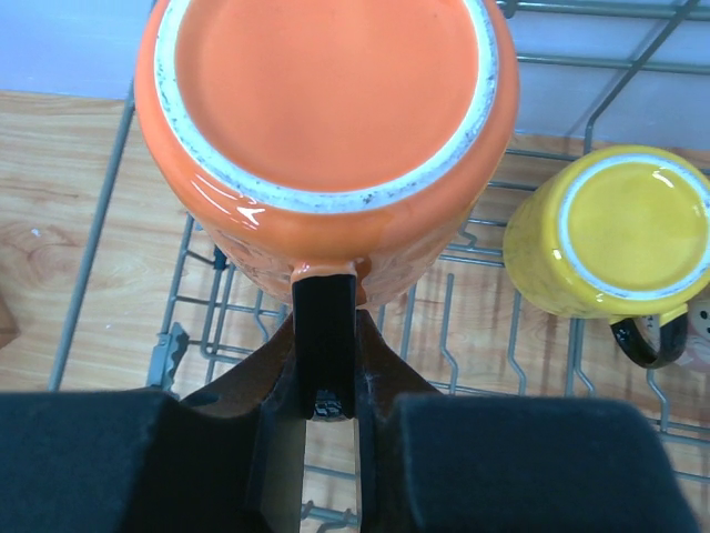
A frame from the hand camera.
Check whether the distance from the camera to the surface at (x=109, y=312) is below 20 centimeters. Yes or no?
no

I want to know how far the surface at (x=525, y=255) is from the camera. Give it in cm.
24.3 centimeters

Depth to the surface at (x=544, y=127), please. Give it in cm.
32.5 centimeters

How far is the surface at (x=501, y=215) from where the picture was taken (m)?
0.336 meters

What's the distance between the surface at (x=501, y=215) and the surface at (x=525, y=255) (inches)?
4.0 inches

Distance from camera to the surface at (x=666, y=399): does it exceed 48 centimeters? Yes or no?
no

